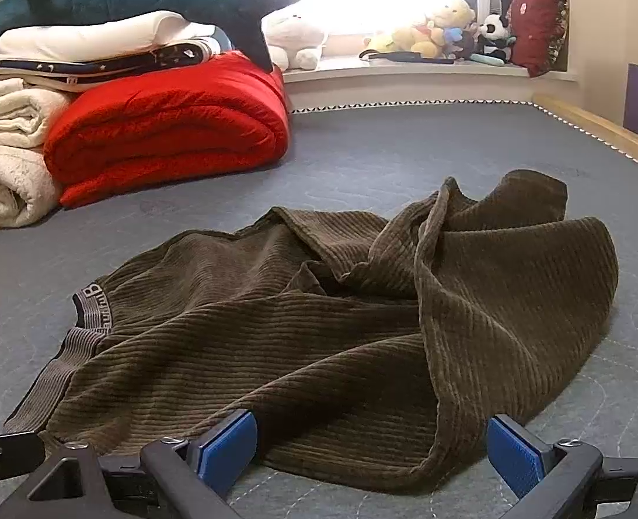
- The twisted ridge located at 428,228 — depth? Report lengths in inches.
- 18.5 in
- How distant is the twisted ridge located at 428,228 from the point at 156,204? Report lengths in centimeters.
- 60.6 cm
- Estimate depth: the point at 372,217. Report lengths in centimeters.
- 58.1 cm
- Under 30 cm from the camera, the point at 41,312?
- no
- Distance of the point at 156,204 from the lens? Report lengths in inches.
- 33.9 in
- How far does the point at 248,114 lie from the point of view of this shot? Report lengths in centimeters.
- 89.9 cm
